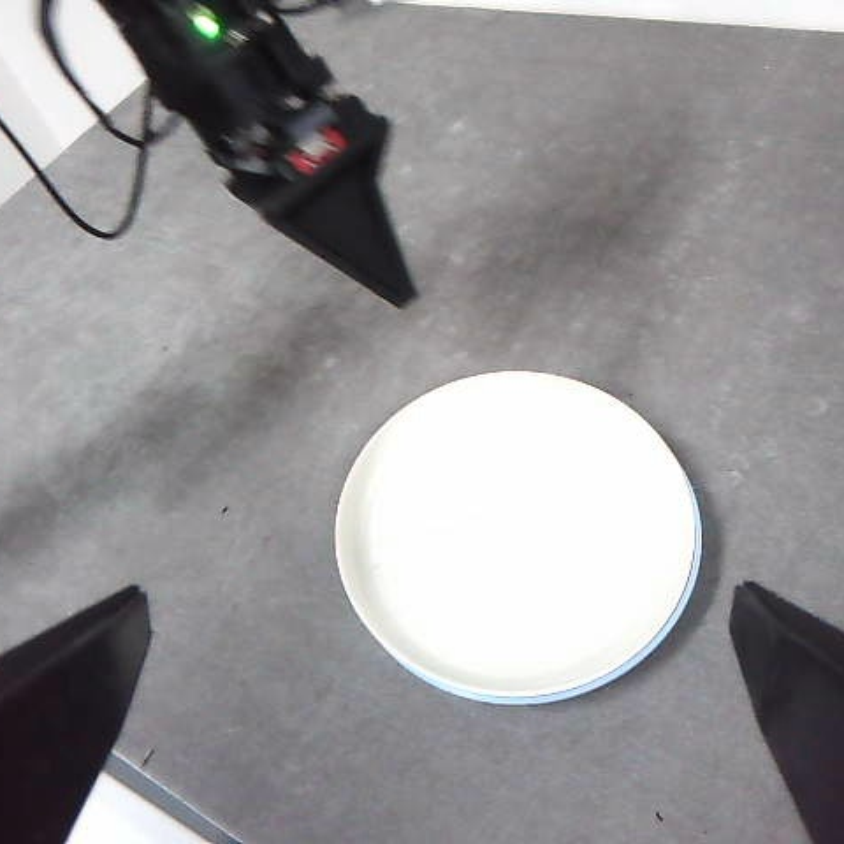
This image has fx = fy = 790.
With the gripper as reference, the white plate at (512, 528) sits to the right.
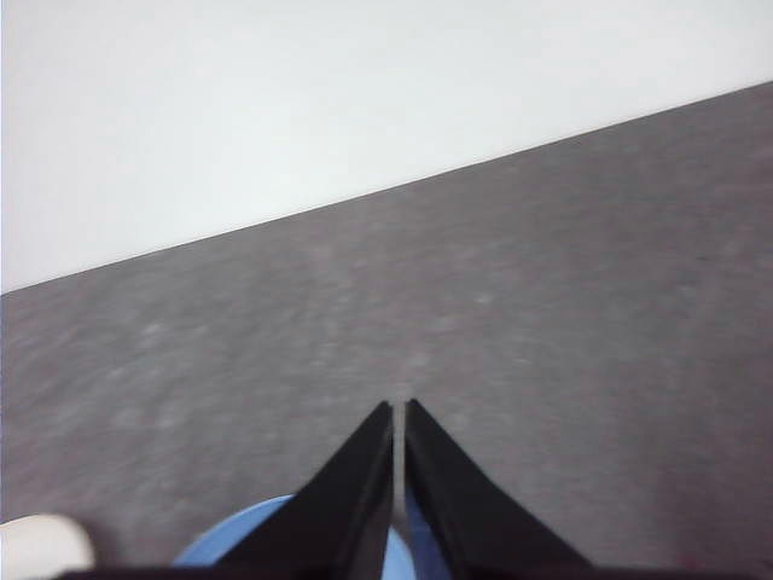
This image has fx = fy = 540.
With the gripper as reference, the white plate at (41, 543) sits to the left.
